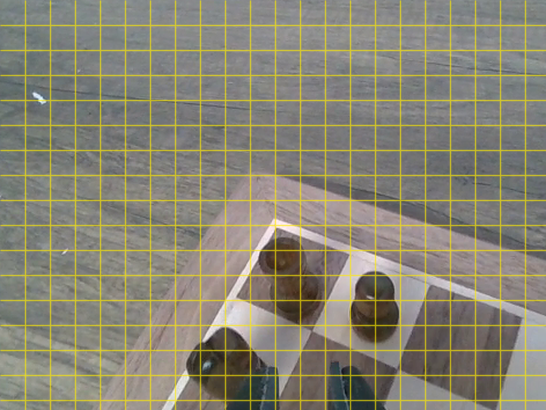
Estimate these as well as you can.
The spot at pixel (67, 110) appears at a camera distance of 27.3 centimeters.
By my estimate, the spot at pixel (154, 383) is 14.8 centimeters from the camera.
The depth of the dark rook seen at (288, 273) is 12.7 centimeters.
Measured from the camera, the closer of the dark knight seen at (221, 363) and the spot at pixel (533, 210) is the dark knight seen at (221, 363).
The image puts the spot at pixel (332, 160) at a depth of 21.7 centimeters.
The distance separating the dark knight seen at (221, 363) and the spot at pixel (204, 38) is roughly 22.8 centimeters.
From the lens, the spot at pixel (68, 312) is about 19.8 centimeters away.
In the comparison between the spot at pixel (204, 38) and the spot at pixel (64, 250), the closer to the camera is the spot at pixel (64, 250).
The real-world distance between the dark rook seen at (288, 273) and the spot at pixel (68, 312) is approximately 12.0 centimeters.
